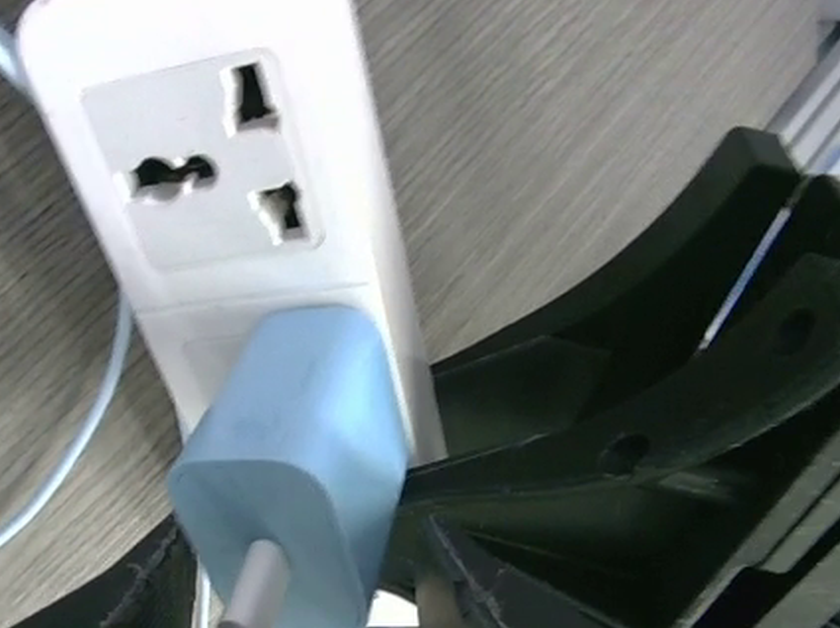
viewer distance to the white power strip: 12 cm.
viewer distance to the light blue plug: 11 cm.
